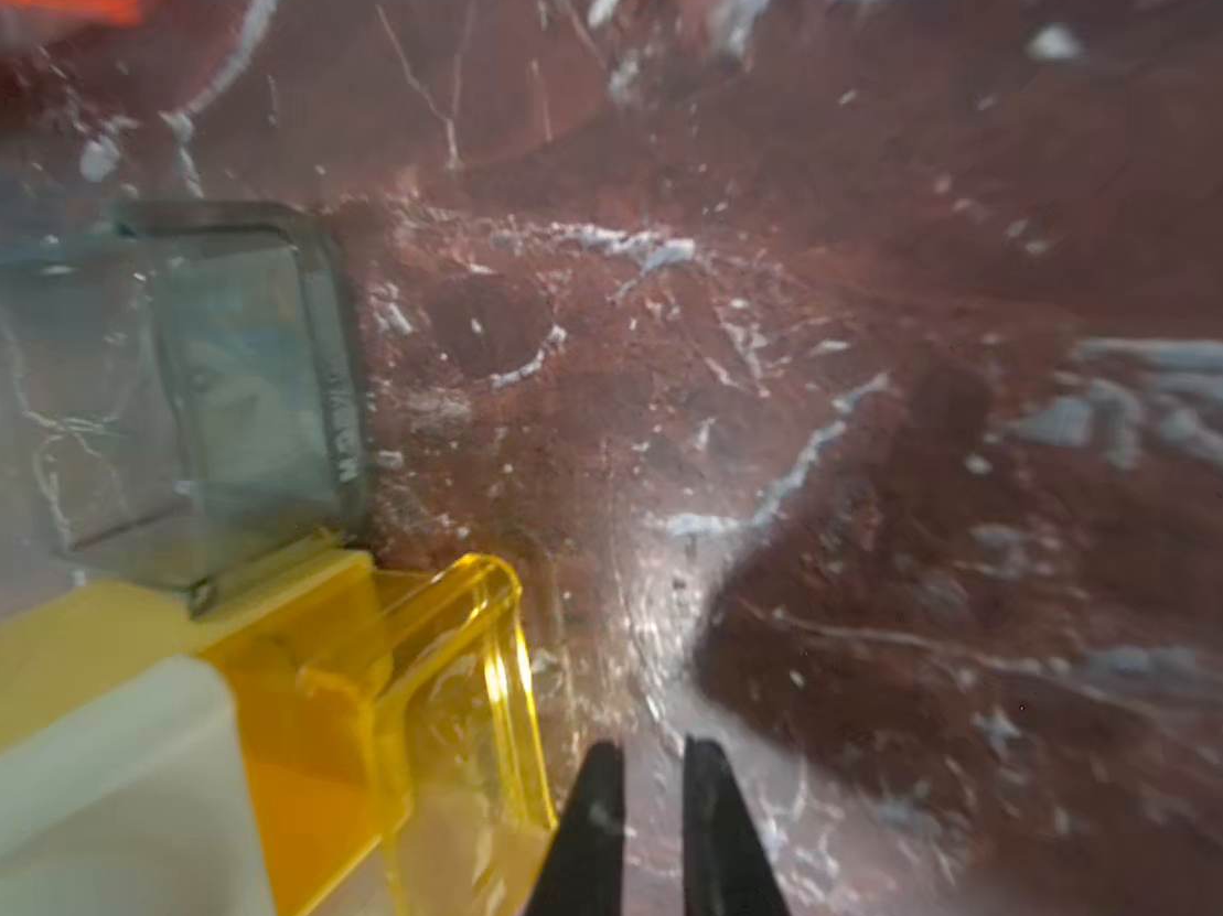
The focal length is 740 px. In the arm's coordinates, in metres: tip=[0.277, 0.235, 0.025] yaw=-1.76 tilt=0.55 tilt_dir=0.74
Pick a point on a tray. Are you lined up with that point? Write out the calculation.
Tray: at (408, 735)
Going straight down, the gripper lands at: (698, 715)
Offset right in the image ≈ -0.036 m
Offset up in the image ≈ -0.003 m
Image right, in the arm's axes = (cos(yaw), sin(yaw)) = (cos(-1.76), sin(-1.76)) = (-0.188, -0.982)
Image up, in the arm's axes = (-sin(yaw), cos(yaw)) = (0.982, -0.188)
Move = offset right · image right + offset up · image up = -0.036 · (-0.188, -0.982) + (-0.003) · (0.982, -0.188) = (0.004, 0.036) m
Target = tip + move = (0.277, 0.235) + (0.004, 0.036) = (0.281, 0.271) m
Distance to move = √(0.004² + 0.036²) = 0.036 m
Lined up (within 0.02 m)? 0.036 ≥ 0.02, so no
